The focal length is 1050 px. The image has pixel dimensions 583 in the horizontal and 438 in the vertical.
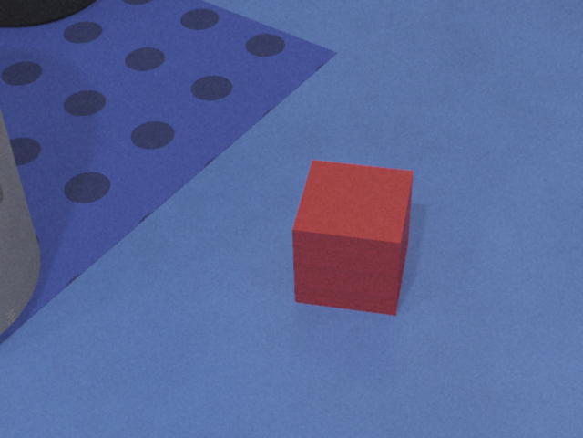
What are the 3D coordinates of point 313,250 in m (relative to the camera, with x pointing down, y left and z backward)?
(0.009, -0.006, -0.304)

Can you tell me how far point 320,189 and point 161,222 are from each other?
6.5 cm

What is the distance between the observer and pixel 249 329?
31.4cm

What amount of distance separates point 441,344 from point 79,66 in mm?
193

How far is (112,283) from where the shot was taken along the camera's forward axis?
330 mm

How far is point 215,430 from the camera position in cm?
28.9

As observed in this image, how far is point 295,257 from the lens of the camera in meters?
0.308

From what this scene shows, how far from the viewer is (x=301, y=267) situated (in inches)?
12.22

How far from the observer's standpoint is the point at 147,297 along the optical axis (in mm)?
325

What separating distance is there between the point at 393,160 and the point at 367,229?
2.94 inches

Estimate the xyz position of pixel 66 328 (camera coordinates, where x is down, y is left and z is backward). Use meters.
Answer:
(0.033, 0.068, -0.317)

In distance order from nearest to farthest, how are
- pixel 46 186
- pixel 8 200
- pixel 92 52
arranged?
pixel 8 200 < pixel 46 186 < pixel 92 52

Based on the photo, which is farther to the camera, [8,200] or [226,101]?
[226,101]

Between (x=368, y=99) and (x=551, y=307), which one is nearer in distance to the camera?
(x=551, y=307)

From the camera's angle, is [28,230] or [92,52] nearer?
[28,230]

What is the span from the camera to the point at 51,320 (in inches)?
12.57

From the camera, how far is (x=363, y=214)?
304 mm

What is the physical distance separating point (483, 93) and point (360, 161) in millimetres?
61

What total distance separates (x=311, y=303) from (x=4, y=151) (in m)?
0.101

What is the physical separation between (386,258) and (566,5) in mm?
190

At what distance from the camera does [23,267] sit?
1.017 feet

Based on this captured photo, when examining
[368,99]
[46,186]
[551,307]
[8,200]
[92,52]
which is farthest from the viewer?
[92,52]

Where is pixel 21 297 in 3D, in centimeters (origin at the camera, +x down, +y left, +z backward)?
(2.4, 8.1, -31.2)
